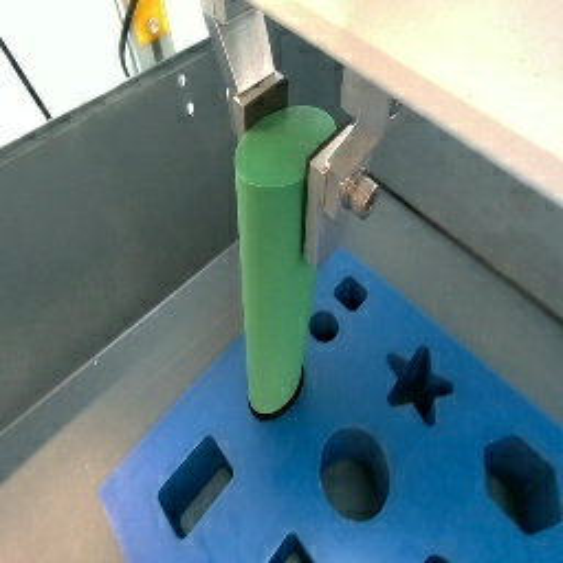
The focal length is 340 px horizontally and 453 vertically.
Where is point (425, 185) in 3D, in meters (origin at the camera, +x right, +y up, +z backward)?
(0.166, 0.079, -0.376)

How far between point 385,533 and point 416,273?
0.673 feet

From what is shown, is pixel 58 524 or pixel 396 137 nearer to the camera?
pixel 58 524

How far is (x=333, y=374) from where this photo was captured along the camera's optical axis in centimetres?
24.4

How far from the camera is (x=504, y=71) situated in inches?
2.38

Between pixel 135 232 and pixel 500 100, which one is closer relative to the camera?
pixel 500 100

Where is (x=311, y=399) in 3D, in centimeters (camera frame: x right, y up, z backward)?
(2.5, -6.1, -23.6)

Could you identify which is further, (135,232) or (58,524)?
(135,232)

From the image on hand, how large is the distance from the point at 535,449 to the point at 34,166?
0.372 metres

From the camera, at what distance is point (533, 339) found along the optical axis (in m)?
0.300

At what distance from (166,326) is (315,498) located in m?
0.196

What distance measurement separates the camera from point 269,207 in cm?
12.2

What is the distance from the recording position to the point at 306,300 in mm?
169

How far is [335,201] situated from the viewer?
0.370ft

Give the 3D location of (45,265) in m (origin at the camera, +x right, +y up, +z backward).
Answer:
(-0.187, 0.010, -0.277)

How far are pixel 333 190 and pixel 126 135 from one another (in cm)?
23.6

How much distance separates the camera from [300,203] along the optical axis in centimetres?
12.4

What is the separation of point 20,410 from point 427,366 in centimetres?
33.9

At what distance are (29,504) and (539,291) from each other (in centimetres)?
45.2

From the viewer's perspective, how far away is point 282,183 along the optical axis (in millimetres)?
117

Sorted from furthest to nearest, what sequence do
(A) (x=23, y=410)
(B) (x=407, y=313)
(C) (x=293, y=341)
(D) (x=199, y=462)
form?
(A) (x=23, y=410) > (B) (x=407, y=313) > (D) (x=199, y=462) > (C) (x=293, y=341)

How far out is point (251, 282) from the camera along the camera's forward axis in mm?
154

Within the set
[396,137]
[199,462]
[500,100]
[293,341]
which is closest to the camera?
[500,100]
